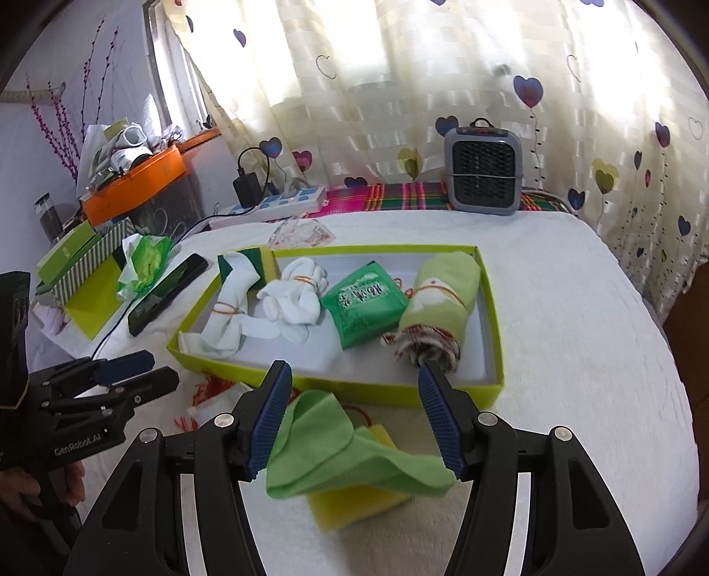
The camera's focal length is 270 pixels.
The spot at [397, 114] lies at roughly 15.7 inches from the camera.
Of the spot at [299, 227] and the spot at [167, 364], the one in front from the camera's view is the spot at [167, 364].
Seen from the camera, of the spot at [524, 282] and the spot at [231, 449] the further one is the spot at [524, 282].
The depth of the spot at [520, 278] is 9.3 inches.
